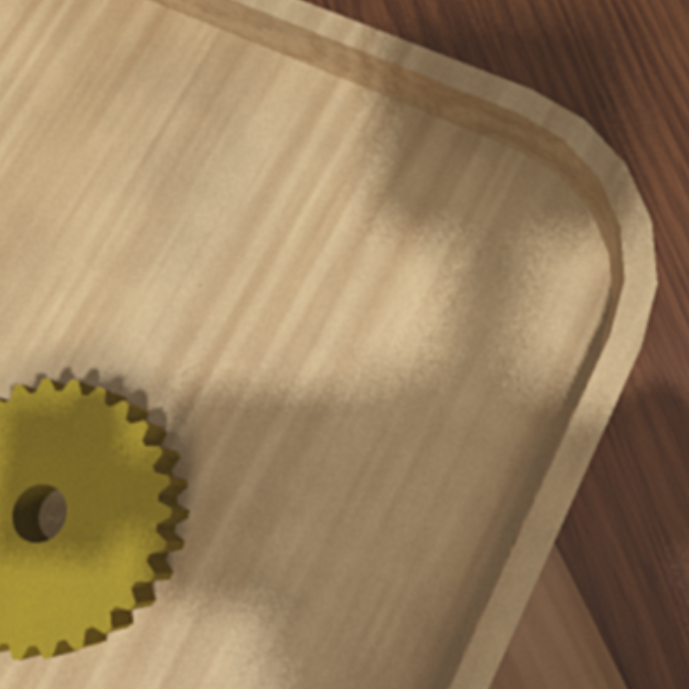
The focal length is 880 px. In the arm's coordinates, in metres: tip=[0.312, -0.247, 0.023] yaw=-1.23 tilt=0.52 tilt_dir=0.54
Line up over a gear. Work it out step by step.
Gear: pixel (6, 535)
Going straight down, the gripper lands at: (382, 596)
Offset right in the picture ≈ -0.078 m
Offset up in the picture ≈ 0.013 m
Picture right, in the arm's axes = (cos(yaw), sin(yaw)) = (cos(-1.23), sin(-1.23)) = (0.334, -0.942)
Picture up, in the arm's axes = (-sin(yaw), cos(yaw)) = (0.942, 0.334)
Move = offset right * picture right + offset up * picture up = -0.078 * (0.334, -0.942) + 0.013 * (0.942, 0.334) = (-0.014, 0.078) m
Goal = tip + move = (0.312, -0.247) + (-0.014, 0.078) = (0.298, -0.169) m
Distance to move = sqrt((-0.014)^2 + 0.078^2) = 0.079 m
Lined up before moving (within 0.02 m)? 0.079 >= 0.02, so no
